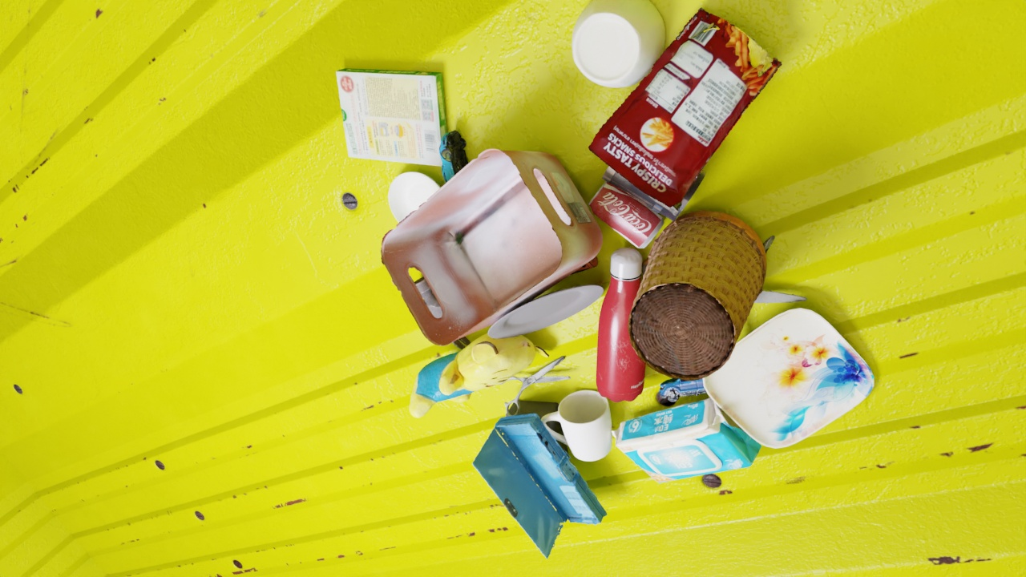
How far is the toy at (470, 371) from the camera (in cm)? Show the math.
Edges: (409, 410), (543, 351)
Actual size ≈ 23.6 cm
Size in the image = √((543 - 409)² + (410 - 351)²) = 146 px
Focal length ≈ 740 px
Depth = focal length × actual size / size in the image = 740 × 23.6 / 146 = 119.6 cm
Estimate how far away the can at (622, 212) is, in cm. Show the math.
Edges: (594, 195), (654, 236)
Actual size ≈ 10.0 cm
Size in the image = √((654 - 594)² + (236 - 195)²) = 73 px
Depth = focal length × actual size / size in the image = 740 × 10.0 / 73 = 101.4 cm
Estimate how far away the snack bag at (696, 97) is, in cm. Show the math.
Edges: (741, 30), (628, 181)
Actual size ≈ 22.0 cm
Size in the image = √((741 - 628)² + (181 - 30)²) = 189 px
Depth = focal length × actual size / size in the image = 740 × 22.0 / 189 = 86.1 cm
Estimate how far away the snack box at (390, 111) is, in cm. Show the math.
Edges: (342, 117), (444, 117)
Actual size ≈ 15.1 cm
Size in the image = 444 - 342 = 102 px
Depth = focal length × actual size / size in the image = 740 × 15.1 / 102 = 109.5 cm
